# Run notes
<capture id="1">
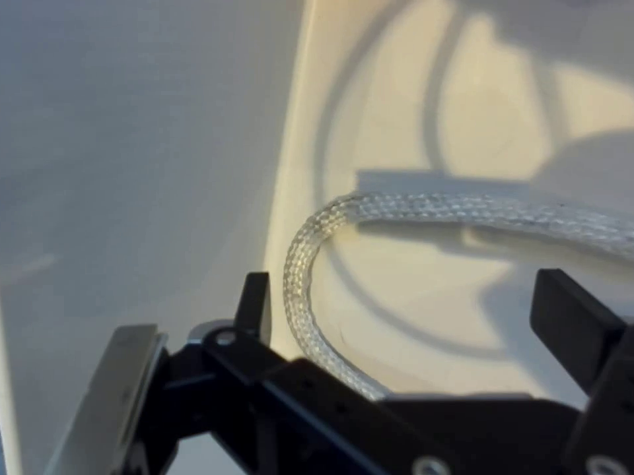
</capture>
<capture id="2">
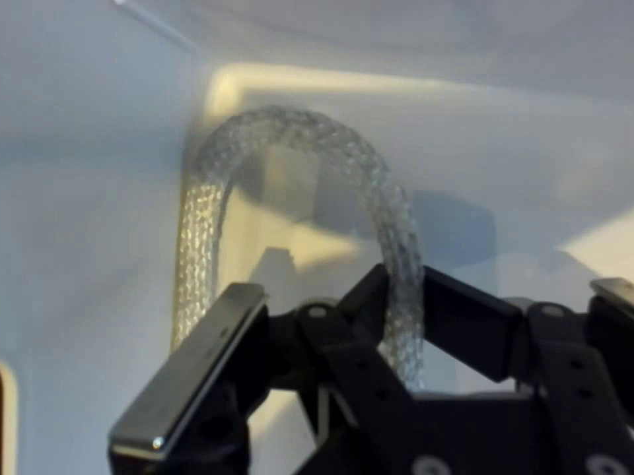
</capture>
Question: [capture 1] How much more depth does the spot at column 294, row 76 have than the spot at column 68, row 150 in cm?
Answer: About 9.7 centimetres.

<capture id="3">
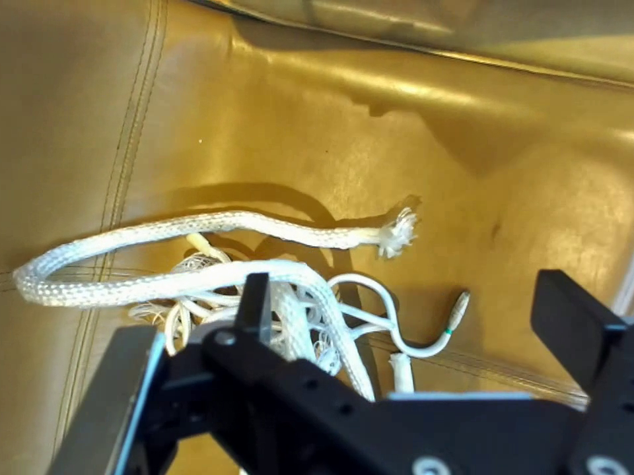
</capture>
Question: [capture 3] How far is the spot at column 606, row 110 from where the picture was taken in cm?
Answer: Maybe 33.2 centimetres.

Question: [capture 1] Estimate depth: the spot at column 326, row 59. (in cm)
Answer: Estimated at 23.4 centimetres.

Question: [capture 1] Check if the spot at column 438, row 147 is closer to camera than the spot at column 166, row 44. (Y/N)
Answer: N

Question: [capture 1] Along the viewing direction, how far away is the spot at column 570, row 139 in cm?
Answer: That's 19.9 centimetres.

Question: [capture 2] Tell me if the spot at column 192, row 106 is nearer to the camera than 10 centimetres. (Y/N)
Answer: N

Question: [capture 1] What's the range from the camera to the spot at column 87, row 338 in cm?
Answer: Somewhere near 18.3 centimetres.

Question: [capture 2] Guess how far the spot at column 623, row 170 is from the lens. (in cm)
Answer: Roughly 17.2 centimetres from the viewpoint.

